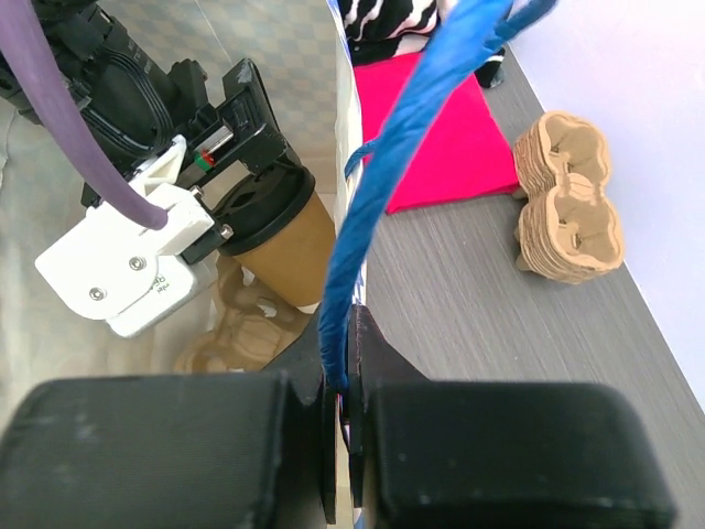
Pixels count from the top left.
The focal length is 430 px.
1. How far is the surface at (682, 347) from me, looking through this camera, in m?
About 0.606 meters.
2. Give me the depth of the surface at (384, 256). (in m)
It's about 0.504 meters away.
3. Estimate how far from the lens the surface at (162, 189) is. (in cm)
15.7 centimeters.
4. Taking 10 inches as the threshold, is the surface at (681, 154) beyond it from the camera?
Yes.
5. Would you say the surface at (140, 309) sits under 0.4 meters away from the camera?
Yes.
